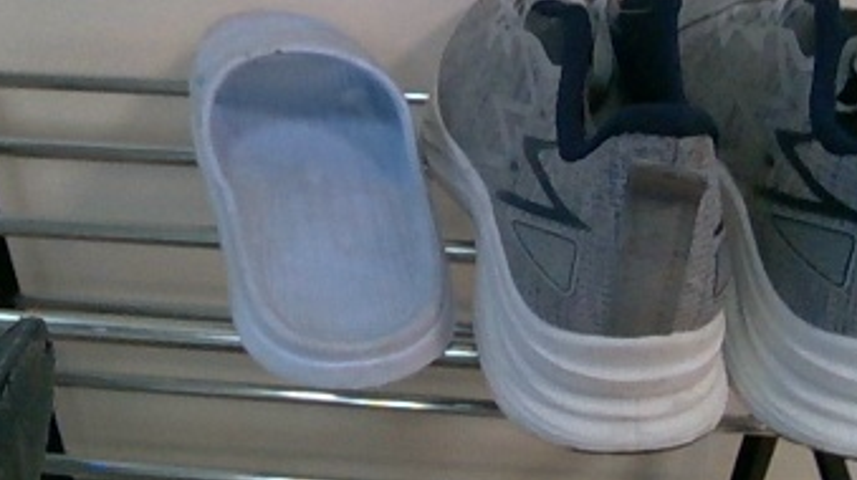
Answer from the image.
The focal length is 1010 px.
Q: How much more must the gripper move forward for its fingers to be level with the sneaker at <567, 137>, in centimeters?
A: About 19.6 centimeters
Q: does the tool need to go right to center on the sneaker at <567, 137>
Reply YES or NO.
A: YES
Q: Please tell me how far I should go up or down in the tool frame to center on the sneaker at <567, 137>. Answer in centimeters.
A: 9.0 centimeters down
